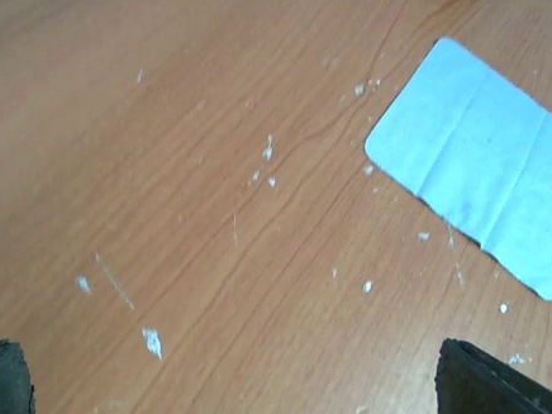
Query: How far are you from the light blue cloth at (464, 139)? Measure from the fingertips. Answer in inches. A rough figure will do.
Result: 11 in
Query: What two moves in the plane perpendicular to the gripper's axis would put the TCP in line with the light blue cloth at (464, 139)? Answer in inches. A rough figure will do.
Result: right: 6 in, down: 1 in
